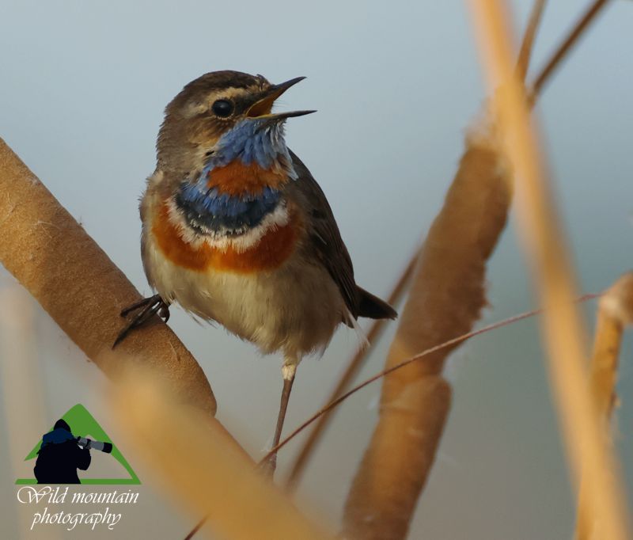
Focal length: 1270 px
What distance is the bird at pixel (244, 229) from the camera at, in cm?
28.5
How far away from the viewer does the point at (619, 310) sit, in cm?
17.1
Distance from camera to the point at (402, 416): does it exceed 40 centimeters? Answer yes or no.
no
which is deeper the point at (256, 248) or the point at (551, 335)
point at (256, 248)
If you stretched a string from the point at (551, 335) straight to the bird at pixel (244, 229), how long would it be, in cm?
11.7
